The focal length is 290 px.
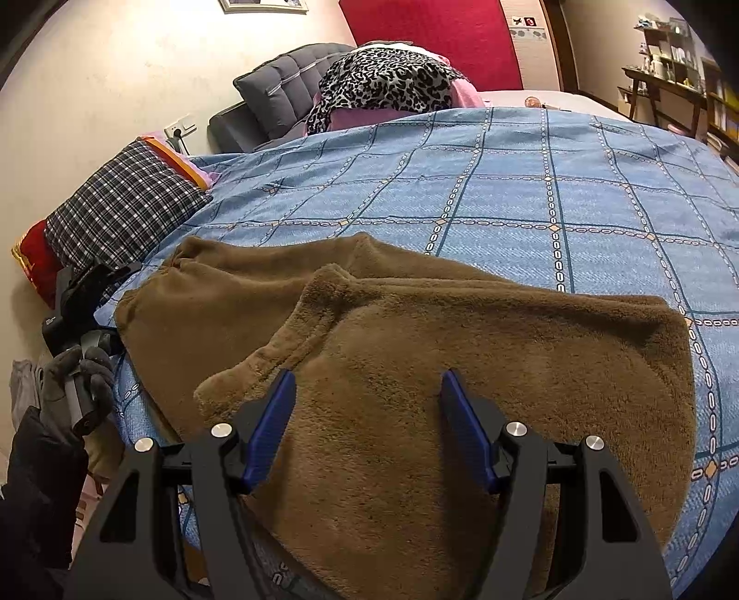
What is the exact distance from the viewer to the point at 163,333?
253 millimetres

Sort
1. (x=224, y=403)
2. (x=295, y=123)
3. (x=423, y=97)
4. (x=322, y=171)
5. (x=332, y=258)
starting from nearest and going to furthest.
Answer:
(x=224, y=403) < (x=332, y=258) < (x=322, y=171) < (x=423, y=97) < (x=295, y=123)

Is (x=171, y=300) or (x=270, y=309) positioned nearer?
(x=270, y=309)

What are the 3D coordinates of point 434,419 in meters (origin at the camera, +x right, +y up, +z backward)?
(0.031, -0.054, -0.120)

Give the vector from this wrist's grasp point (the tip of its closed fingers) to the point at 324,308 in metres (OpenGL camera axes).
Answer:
(-0.029, 0.033, -0.060)

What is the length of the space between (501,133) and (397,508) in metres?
0.585

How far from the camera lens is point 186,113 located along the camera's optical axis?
920 mm

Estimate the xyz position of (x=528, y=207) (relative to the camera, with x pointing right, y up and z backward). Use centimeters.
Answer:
(18.9, 11.1, -28.1)

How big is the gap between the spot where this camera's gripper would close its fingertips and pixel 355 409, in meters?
0.022

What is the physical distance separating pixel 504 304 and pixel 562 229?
7.22 inches

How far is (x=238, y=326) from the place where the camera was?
234 mm

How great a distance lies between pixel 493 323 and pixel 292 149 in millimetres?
775

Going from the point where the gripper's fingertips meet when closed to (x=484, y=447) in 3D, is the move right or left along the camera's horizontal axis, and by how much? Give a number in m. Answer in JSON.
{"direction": "right", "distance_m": 0.032}

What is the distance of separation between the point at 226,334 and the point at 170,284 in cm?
16.8

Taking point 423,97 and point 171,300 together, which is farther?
point 423,97

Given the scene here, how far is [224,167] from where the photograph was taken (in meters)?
0.836

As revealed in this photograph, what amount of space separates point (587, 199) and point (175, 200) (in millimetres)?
872

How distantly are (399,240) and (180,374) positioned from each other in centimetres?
25.9

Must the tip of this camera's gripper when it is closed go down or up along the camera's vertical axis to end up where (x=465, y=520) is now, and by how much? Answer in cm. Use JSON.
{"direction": "down", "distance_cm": 5.3}

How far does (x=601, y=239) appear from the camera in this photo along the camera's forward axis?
21.2 cm

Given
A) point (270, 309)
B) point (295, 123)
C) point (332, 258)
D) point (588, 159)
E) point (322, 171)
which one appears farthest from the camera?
point (295, 123)

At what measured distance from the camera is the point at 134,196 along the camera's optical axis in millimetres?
511

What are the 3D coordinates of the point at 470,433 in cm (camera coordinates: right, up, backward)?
(3.2, -4.1, -7.8)

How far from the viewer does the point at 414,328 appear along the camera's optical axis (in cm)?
15.6

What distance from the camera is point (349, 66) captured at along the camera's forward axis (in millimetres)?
1057

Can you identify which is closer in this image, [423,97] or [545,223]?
[545,223]

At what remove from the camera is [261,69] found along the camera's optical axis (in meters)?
1.008
